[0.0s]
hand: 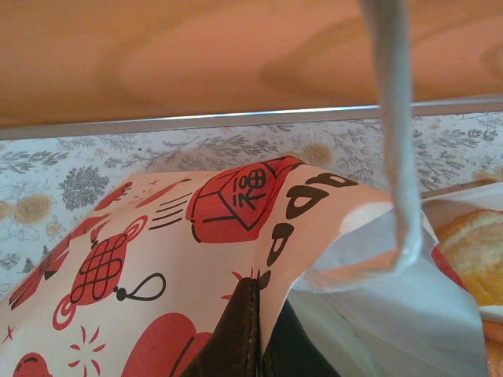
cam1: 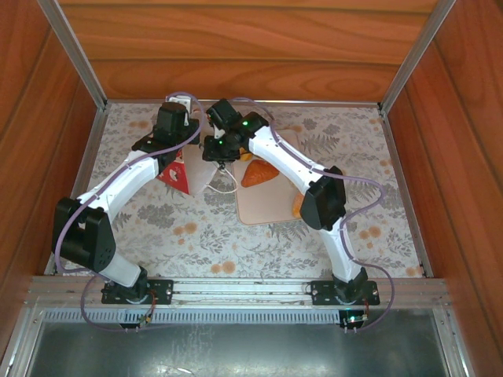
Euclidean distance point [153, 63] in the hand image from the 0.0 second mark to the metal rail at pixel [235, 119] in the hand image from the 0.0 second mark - 5.2 inches
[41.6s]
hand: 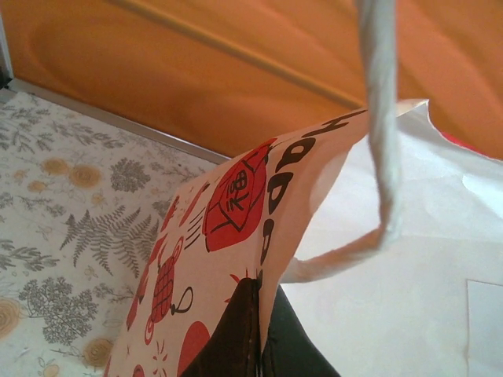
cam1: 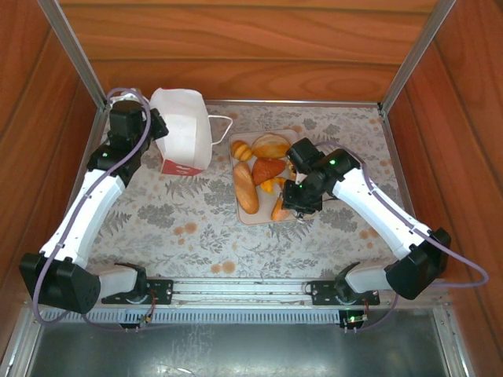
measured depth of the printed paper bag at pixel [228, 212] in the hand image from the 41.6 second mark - 5.5 inches
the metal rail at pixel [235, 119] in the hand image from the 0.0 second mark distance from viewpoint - 17.8 inches
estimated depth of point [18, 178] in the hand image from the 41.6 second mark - 15.4 inches
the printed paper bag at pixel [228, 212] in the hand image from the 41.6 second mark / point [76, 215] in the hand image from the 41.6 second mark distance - 13.3 inches
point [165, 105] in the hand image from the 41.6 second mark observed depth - 20.4 inches
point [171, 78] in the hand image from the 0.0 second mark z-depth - 16.3 inches
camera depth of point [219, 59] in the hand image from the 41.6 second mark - 17.7 inches
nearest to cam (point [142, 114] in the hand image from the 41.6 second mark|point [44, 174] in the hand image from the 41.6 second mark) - point [44, 174] in the hand image from the 41.6 second mark
